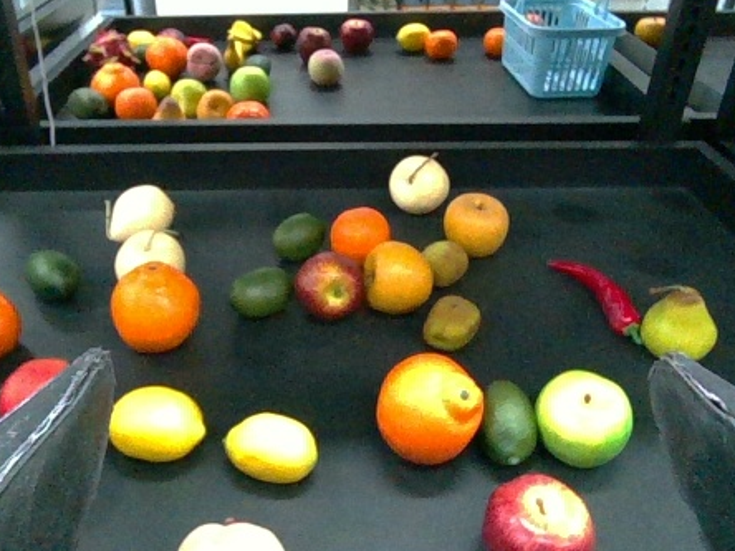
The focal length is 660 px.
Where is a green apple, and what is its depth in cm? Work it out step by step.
Pixel: (583, 416)
Edges: (561, 462), (604, 376)
Span in the image = √((604 - 561)² + (462 - 376)²) = 96 px
Real span ≈ 8.8 cm
Depth = focal length × real span / span in the image = 660 × 8.8 / 96 = 60.5 cm
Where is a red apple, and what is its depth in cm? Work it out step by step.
Pixel: (535, 530)
Edges: (482, 533), (595, 533)
Span in the image = 595 - 482 = 113 px
Real span ≈ 8.1 cm
Depth = focal length × real span / span in the image = 660 × 8.1 / 113 = 47.3 cm
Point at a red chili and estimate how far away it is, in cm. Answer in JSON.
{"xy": [598, 293], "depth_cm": 80.0}
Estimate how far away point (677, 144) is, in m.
1.054
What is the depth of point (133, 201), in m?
0.897
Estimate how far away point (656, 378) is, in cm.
10.1
